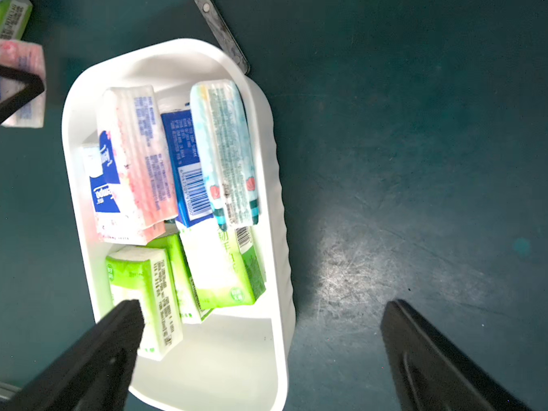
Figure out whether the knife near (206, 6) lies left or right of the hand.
left
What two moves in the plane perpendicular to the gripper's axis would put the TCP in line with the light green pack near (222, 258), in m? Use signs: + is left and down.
+0.030, +0.066
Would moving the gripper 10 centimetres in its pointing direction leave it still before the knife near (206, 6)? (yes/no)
yes
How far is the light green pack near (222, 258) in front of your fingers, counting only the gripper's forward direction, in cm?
9.6
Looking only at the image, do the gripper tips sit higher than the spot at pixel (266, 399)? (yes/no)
yes
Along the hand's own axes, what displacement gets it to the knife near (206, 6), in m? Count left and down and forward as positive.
+0.045, -0.098, +0.190
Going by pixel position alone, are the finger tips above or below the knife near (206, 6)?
below
